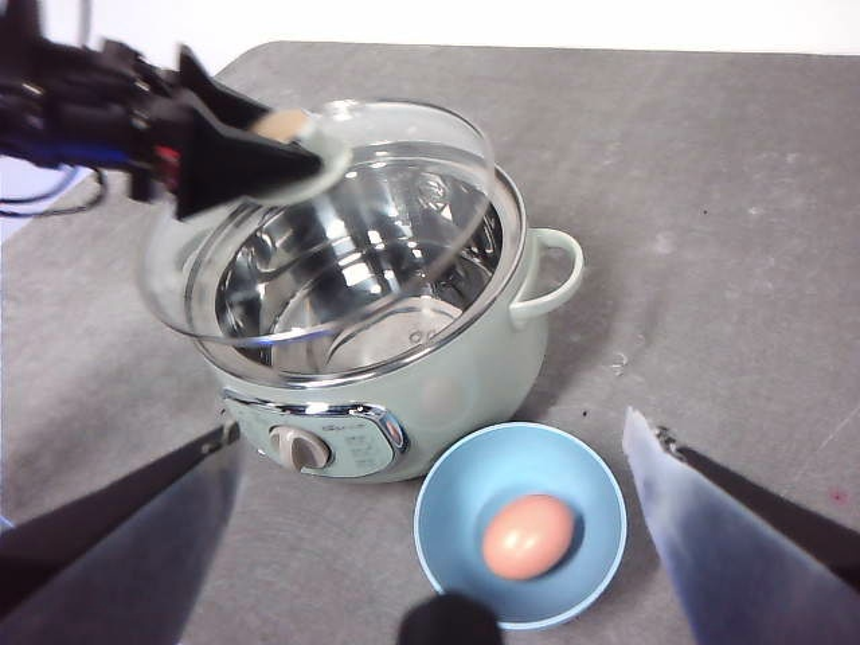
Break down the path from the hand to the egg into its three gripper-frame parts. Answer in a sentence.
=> The hand-frame displacement from the fingertips to the egg is 5.1 centimeters to the right, 17.3 centimeters down and 16.9 centimeters forward.
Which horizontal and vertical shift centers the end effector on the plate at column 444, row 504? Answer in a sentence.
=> You point straight at the plate after moving 0.3 centimeters to the right and 17.3 centimeters down.
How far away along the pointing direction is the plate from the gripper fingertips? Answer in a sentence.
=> Measured along the approach axis, the fingertips are short of the plate by 19.8 centimeters.
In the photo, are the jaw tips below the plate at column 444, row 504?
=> No.
